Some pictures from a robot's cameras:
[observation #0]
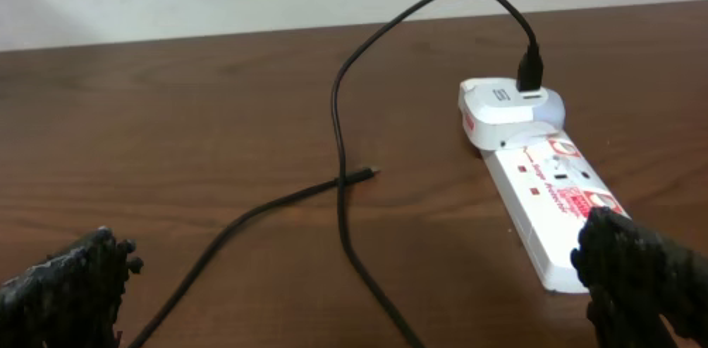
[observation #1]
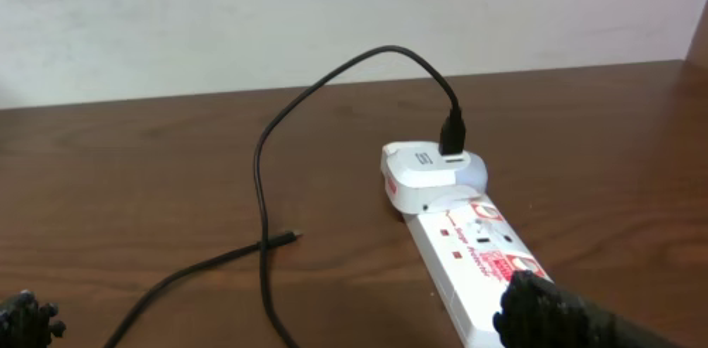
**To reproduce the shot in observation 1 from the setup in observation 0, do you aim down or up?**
up

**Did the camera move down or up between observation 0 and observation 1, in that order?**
up

